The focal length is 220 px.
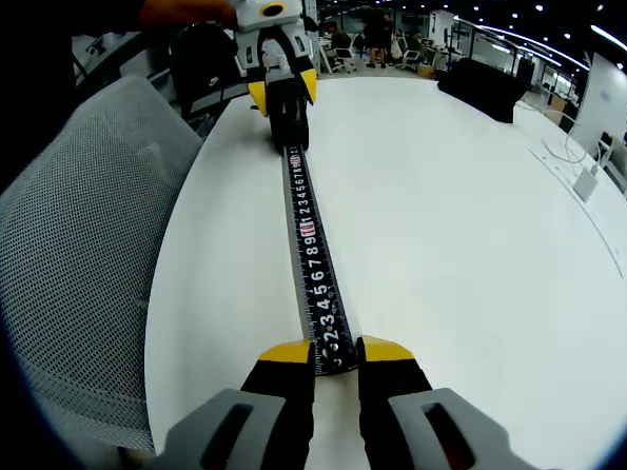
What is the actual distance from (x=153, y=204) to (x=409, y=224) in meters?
0.293

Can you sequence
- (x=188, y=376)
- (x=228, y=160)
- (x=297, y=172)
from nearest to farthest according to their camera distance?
1. (x=188, y=376)
2. (x=297, y=172)
3. (x=228, y=160)

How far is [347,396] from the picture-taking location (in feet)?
0.335

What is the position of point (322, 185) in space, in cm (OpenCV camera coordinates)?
(0.9, -4.8, 21.5)

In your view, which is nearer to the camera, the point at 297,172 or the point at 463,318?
the point at 463,318

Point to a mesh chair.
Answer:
[79,238]

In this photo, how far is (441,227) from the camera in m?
0.168

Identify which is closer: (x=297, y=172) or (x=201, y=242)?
(x=201, y=242)

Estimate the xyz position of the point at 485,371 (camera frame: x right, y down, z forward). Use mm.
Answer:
(109, 90, 92)

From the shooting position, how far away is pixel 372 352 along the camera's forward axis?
8.6cm

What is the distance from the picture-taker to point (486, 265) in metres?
0.139

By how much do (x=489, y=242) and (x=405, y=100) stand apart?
14.16 inches

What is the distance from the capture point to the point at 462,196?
0.617 ft

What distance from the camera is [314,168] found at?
236 millimetres

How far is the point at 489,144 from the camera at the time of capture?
0.253m

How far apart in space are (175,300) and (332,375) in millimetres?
134

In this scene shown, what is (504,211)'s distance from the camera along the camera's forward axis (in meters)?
0.170

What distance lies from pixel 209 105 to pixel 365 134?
95.4cm
